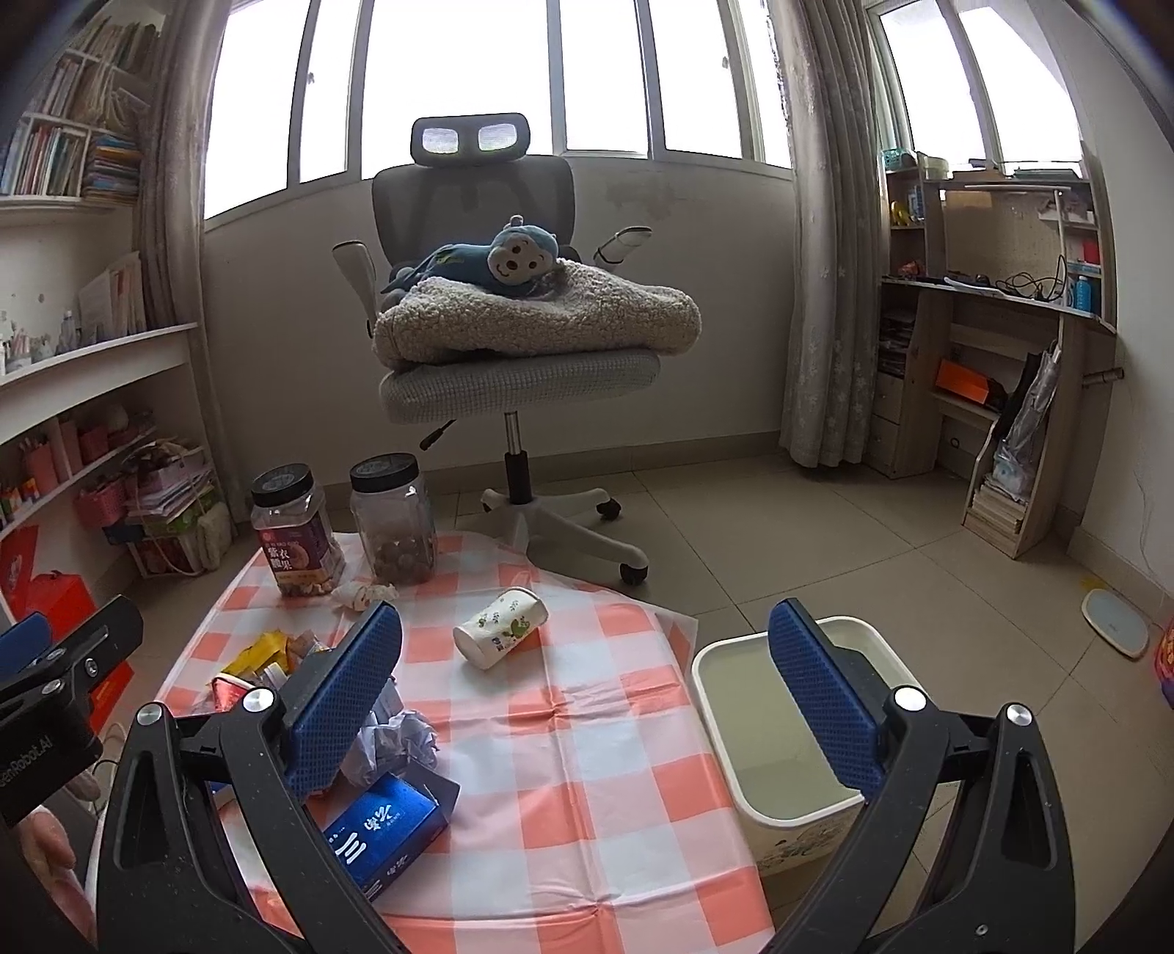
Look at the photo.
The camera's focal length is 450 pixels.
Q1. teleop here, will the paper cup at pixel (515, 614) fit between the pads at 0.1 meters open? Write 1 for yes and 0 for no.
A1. 1

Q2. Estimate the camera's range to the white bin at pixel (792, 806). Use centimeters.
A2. Its depth is about 36.6 centimeters.

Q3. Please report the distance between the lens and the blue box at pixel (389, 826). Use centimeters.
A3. Roughly 22.3 centimeters.

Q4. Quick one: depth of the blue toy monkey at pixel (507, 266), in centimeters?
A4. It's roughly 66.4 centimeters from the lens.

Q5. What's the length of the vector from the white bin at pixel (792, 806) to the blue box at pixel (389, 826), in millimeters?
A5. I get 411 millimeters.

